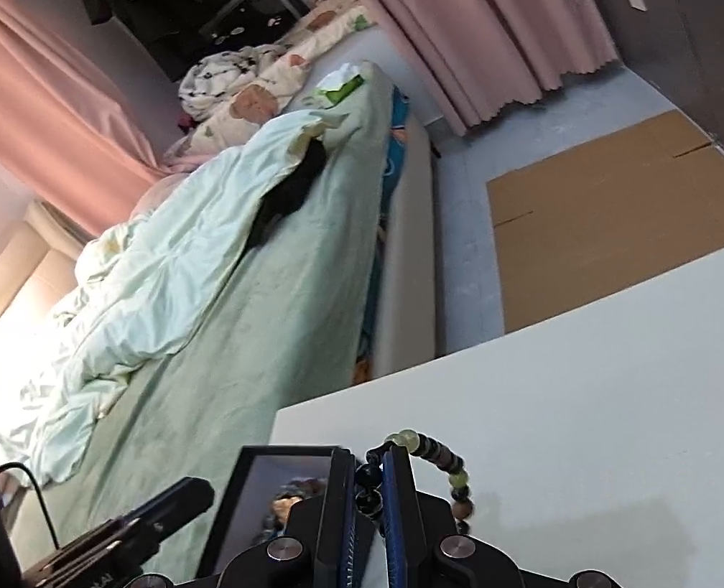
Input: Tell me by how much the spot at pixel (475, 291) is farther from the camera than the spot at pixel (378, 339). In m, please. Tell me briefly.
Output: The spot at pixel (475, 291) sits 0.345 metres further back.
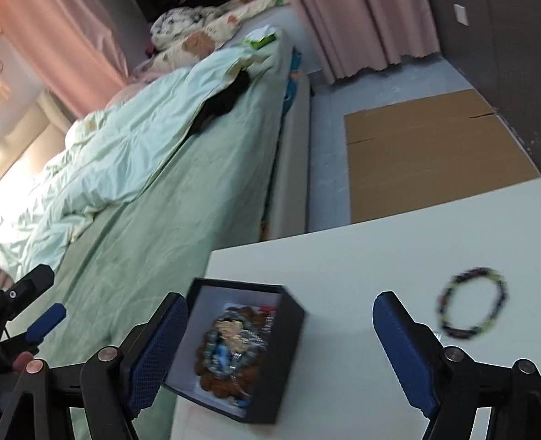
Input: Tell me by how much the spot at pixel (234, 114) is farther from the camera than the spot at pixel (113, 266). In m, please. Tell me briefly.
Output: The spot at pixel (234, 114) sits 0.198 metres further back.
